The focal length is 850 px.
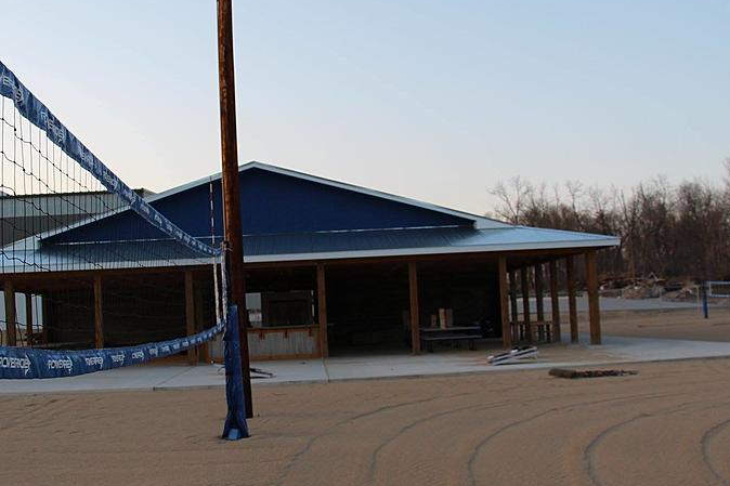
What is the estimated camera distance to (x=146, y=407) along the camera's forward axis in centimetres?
1184

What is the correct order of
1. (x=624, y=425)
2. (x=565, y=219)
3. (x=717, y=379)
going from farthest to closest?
(x=565, y=219)
(x=717, y=379)
(x=624, y=425)

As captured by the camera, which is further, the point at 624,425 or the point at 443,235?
the point at 443,235

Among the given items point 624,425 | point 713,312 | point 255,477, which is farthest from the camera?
point 713,312

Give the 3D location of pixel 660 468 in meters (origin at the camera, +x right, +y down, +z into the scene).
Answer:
(2.30, 1.76, 6.73)

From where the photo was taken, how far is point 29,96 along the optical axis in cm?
489

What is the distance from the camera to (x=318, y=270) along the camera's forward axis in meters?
19.1

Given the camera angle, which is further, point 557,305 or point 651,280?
point 651,280

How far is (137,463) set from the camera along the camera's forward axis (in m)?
7.54

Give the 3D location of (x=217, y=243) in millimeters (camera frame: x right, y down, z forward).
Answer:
(-3660, 1, 20876)

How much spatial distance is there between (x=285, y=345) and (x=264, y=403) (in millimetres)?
7789

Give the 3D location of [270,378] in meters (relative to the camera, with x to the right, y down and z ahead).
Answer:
(-1.70, 2.43, 15.16)

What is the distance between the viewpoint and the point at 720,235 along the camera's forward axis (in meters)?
67.9

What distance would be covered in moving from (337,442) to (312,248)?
11.6 meters

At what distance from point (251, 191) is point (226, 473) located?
1625 cm

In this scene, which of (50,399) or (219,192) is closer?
(50,399)

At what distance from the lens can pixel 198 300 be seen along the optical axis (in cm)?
2016

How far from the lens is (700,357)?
16000mm

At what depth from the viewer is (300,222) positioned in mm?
22762

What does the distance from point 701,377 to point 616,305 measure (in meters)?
34.3

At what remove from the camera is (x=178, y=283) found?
23.2 meters

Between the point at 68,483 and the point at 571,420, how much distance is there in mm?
5178

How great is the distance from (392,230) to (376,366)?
642cm
